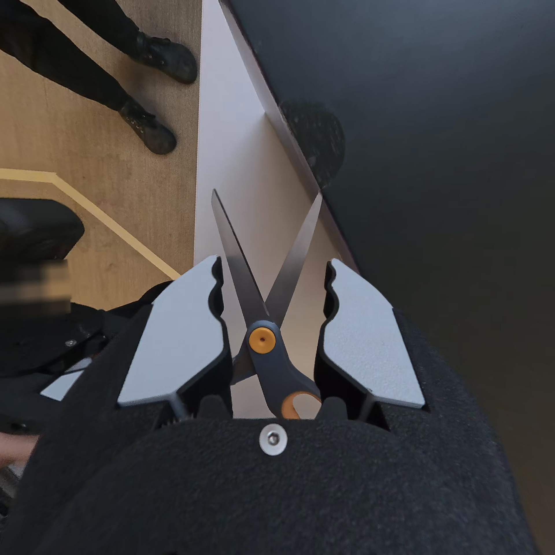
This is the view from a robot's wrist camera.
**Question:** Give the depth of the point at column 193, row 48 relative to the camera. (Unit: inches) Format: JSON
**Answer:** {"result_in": 36.3}

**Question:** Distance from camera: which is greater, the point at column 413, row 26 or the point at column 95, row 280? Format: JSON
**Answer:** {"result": "point at column 95, row 280"}

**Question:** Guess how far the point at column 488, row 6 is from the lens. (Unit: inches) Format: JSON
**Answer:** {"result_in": 4.2}

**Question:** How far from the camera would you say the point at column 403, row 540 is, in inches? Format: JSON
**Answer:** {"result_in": 1.5}

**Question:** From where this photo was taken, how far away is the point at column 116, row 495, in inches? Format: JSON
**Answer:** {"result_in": 1.6}

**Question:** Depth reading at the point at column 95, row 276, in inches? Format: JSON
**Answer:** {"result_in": 48.5}

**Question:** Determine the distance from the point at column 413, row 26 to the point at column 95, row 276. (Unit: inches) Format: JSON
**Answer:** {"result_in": 60.0}

